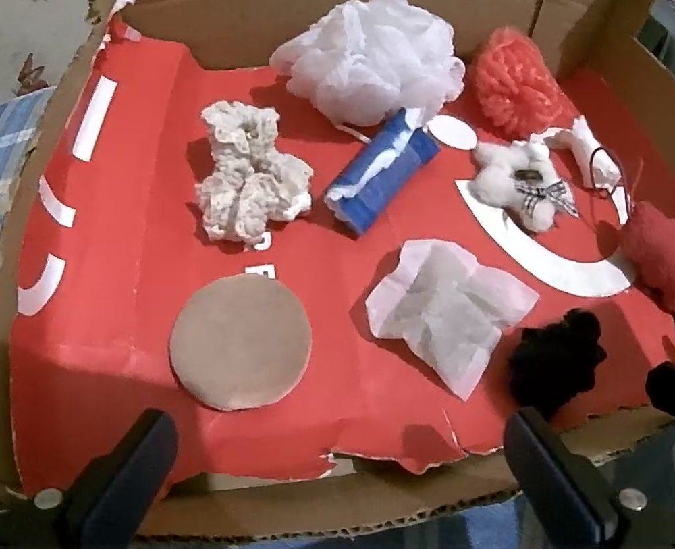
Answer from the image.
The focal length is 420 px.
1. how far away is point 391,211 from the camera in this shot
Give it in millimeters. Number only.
194
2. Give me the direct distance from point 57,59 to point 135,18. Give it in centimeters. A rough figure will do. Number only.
116
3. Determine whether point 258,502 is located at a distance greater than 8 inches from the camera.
no
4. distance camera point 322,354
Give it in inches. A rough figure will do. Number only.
6
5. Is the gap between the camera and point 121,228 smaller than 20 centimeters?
yes
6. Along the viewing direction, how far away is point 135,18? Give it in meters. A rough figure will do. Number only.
0.20
